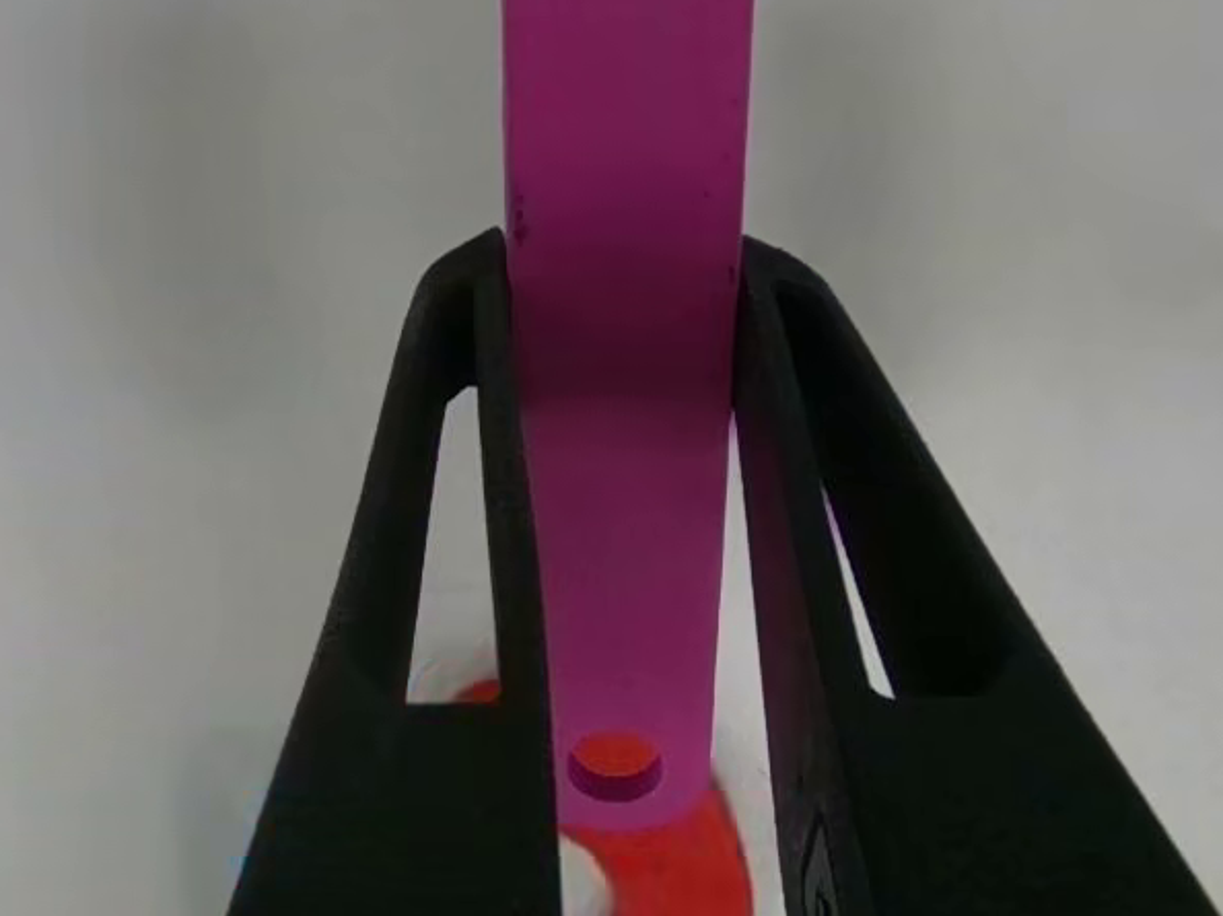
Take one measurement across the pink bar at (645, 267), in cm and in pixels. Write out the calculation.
Real span ~ 2.0 cm
Opposite edges: (507, 267), (738, 267)
Apparent span = 738 - 507 = 231 px
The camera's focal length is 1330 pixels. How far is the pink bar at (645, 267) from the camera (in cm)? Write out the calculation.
Depth = focal length * real span / apparent span = 1330 * 2.0 / 231 = 11.5 cm
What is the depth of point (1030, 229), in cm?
18.4
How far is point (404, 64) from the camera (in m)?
0.18
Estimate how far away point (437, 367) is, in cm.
11.3
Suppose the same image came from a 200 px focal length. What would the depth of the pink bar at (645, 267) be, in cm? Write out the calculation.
Depth = focal length * real span / apparent span = 200 * 2.0 / 231 = 1.7 cm
